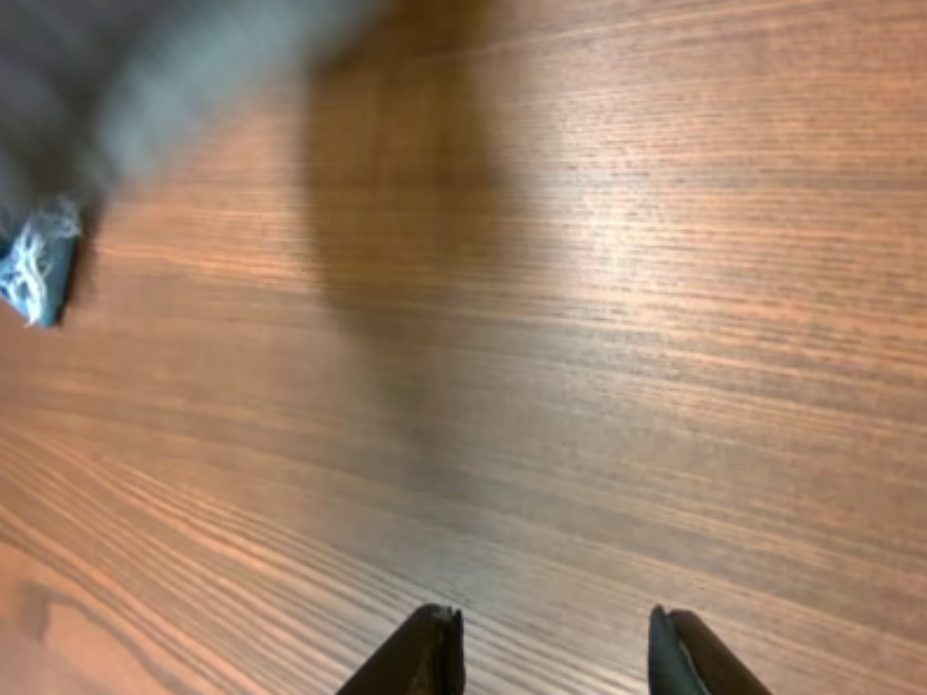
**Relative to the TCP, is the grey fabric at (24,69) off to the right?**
No

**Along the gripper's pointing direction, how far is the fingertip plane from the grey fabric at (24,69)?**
158mm more.

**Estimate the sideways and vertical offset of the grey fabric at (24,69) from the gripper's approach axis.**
You'd move 153mm to the left and 58mm up.

